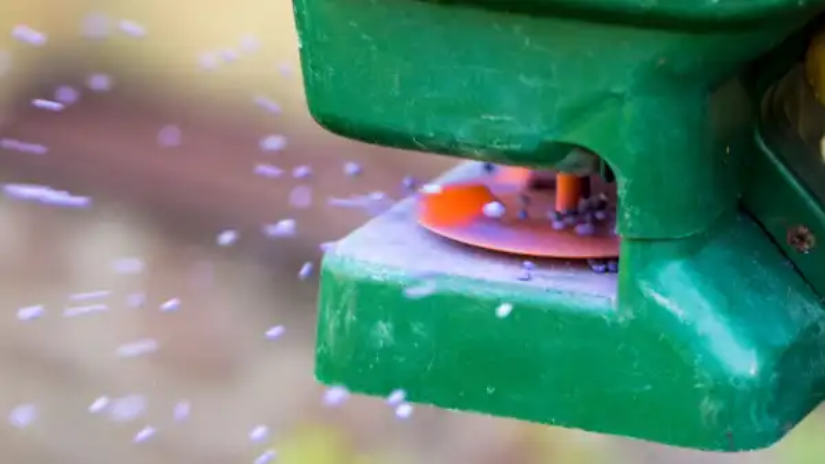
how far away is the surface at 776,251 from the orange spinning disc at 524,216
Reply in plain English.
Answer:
Somewhere around 12.2cm.
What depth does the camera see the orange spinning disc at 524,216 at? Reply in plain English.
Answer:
I'd estimate 112.6cm.
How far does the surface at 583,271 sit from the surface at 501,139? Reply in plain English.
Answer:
Around 9.3cm.
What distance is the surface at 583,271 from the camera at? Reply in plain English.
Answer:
About 108.0cm from the camera.
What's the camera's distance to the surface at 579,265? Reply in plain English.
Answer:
I'd estimate 108.6cm.
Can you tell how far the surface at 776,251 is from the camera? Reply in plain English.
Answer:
Its depth is about 107.1cm.
